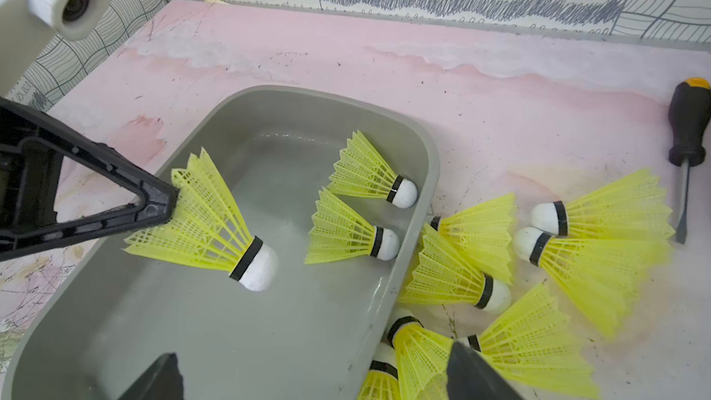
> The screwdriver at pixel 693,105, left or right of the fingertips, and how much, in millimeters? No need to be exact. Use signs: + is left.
-327
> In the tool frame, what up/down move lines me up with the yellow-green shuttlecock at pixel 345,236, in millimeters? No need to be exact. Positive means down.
81
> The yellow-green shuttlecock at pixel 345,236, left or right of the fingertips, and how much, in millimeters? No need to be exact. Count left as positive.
-26
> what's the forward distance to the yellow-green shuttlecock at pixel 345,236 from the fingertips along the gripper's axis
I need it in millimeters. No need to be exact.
170
